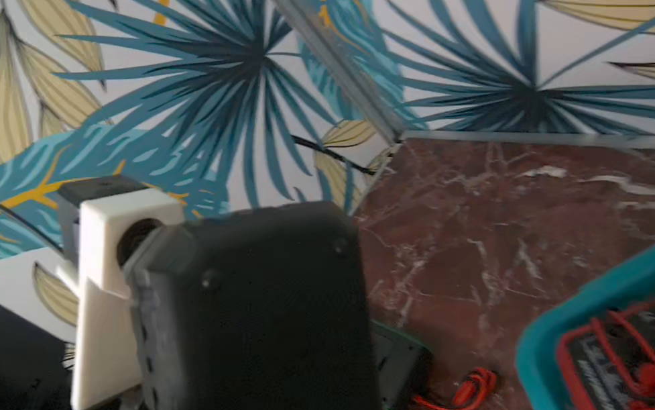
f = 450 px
| depth reading for point (304, 398) (cm) | 10 |
| d(point (246, 19), point (603, 368)) (cm) | 64 |
| point (236, 406) distance to camera (cm) | 10 |
| point (246, 19) camera distance (cm) | 72 |
| point (540, 102) range from camera (cm) | 59 |
| point (99, 164) to point (304, 398) straight line (cm) | 63 |
| point (603, 368) or point (408, 380) in front | point (603, 368) |
